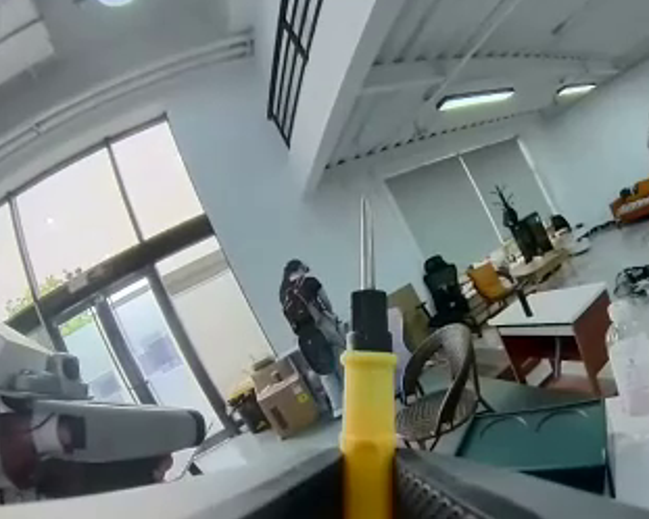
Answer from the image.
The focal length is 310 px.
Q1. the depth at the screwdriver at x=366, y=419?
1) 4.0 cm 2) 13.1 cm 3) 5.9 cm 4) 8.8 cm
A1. 4)

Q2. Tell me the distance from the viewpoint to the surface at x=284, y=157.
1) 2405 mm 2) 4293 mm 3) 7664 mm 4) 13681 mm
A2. 2)

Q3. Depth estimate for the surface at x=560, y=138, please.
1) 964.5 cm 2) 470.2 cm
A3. 2)

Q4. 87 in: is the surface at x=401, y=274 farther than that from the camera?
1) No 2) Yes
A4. 2)

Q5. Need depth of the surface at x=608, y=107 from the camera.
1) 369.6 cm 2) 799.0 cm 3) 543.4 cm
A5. 1)

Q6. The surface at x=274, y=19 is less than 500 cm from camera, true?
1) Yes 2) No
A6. 1)

